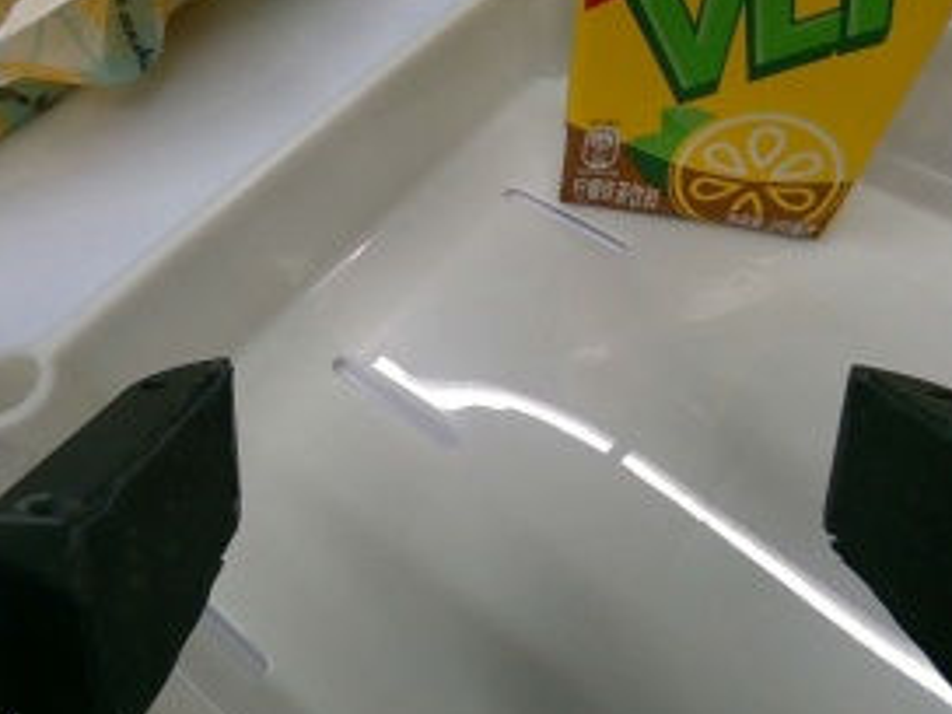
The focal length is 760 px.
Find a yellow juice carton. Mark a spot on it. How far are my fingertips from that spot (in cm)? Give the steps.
Where the fingertips would meet: pixel (517, 387), depth ≈ 11.2 cm
Yellow juice carton: pixel (761, 26), depth ≈ 14.0 cm
Ahead = object depth − fingertip depth = 14.0 − 11.2 = 2.8 cm
Right of the fingertips ≈ 4.7 cm
Down from the fingertips ≈ -6.5 cm
Straight-line distance = √(ahead² + right² + down²) = √(2.8² + 4.7² + (-6.5)²) = 8.5 cm
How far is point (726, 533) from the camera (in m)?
0.144
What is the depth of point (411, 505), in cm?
15.2
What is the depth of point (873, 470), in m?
0.089
